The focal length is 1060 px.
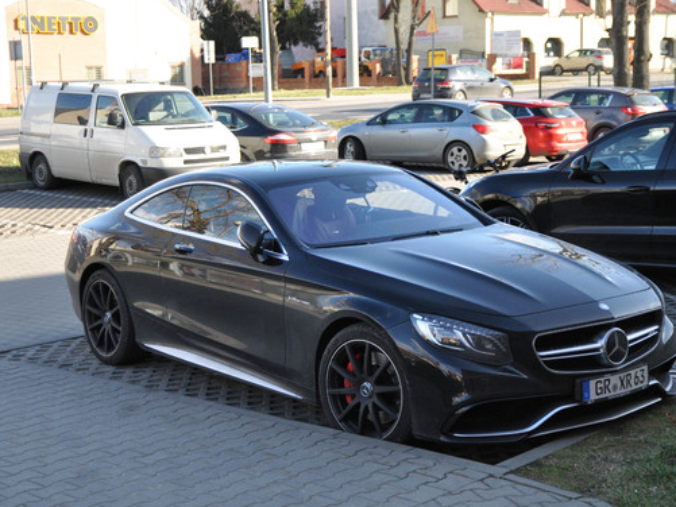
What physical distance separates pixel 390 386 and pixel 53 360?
3.51m

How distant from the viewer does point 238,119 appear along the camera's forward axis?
66.8ft

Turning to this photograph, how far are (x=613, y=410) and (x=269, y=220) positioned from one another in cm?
231

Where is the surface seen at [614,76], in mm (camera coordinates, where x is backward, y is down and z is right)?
(-31818, -5371, 8375)

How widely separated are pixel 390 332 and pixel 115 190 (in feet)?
50.4

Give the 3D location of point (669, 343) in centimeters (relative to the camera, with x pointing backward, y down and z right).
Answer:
(-600, 51, 189)

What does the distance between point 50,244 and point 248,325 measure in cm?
854

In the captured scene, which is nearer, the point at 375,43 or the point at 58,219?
the point at 58,219

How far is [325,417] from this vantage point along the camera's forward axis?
6.12 metres

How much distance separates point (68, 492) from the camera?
5.01 m

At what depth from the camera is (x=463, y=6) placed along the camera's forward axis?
234 ft

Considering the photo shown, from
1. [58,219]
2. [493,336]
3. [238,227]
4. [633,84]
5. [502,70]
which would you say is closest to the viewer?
[493,336]

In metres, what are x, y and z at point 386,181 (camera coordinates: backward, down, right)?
(-7.07, -0.48, 0.33)

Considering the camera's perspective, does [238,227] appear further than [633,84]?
No

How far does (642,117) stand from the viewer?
9.78m

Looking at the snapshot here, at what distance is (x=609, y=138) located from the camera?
392 inches

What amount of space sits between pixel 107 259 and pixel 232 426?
7.30 feet

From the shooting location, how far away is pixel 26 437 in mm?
5929

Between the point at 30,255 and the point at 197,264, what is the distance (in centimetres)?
720

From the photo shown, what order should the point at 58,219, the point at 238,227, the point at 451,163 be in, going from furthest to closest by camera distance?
the point at 451,163
the point at 58,219
the point at 238,227

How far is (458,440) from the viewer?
5.33m

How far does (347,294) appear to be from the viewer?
573cm
